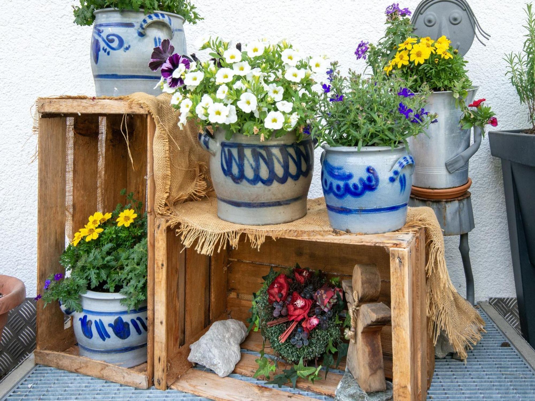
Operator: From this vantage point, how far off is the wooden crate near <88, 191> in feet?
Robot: Roughly 5.1 feet.
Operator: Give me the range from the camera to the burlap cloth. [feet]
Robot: Close to 4.2 feet.
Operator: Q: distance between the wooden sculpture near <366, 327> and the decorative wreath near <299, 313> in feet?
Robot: ~0.5 feet
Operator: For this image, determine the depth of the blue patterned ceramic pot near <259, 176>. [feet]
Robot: Looks like 4.1 feet.
